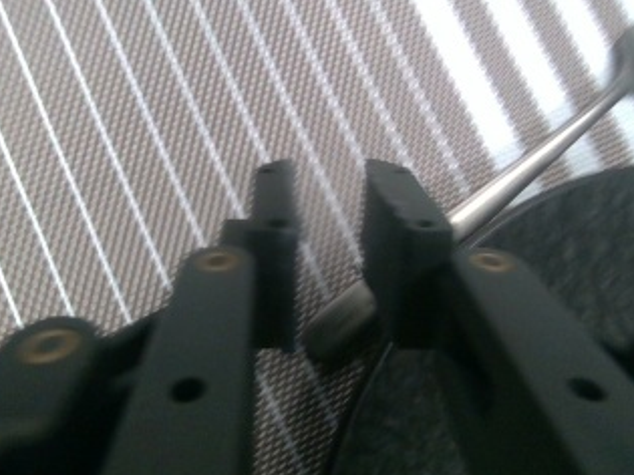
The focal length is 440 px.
[request] From where this photo was taken, how far away is the spot at (282, 107)?
[reply] 12.6 centimetres.
[request] Along the viewing direction, how far away is the striped placemat seen at (125, 129)?
[reply] 11.8 centimetres.
[request] is the spot at (516, 220) behind the spot at (254, 31) depth-wise
[reply] No.
[request] Estimate the distance that separates the spot at (254, 31) and the striped placemat seen at (125, 129).
[reply] 4.7 centimetres.
[request] What distance is the fork seen at (536, 160) from the camera at?
[reply] 13.5 centimetres.
[request] Which of these two is further from the camera: the spot at (387, 31), the spot at (417, 445)?
[reply] The spot at (387, 31).
